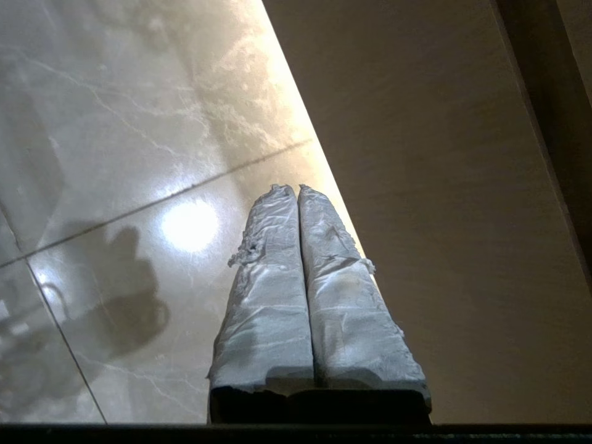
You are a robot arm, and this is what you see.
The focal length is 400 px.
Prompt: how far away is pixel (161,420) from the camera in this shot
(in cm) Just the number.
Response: 61.8

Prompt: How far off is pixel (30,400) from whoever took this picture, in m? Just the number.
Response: 0.552

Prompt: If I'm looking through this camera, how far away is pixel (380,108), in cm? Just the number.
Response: 37.1

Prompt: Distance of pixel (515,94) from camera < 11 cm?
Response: No.

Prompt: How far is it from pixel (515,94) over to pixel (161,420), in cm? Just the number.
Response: 64.1

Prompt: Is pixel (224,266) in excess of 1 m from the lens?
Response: No.

